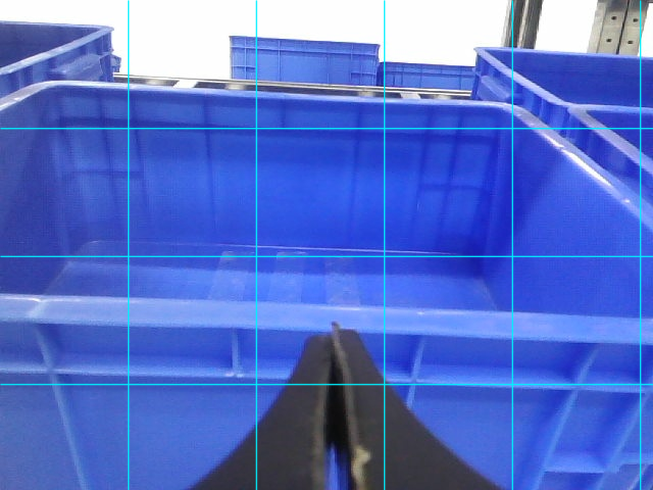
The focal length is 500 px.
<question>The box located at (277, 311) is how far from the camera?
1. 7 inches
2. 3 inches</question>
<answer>1. 7 inches</answer>
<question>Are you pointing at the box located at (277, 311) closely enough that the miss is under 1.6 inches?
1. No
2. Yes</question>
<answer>2. Yes</answer>
